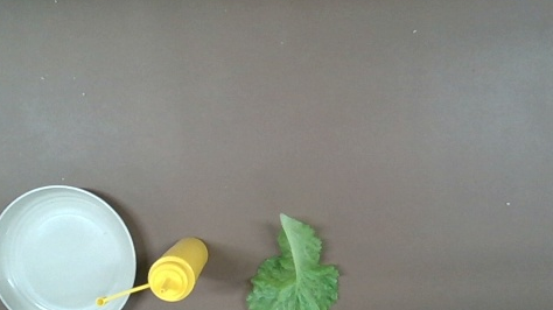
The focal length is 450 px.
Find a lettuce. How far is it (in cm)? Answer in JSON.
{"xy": [294, 283], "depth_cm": 57.7}
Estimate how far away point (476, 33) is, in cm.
55.7
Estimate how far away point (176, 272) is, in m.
0.447
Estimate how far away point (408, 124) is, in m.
0.572
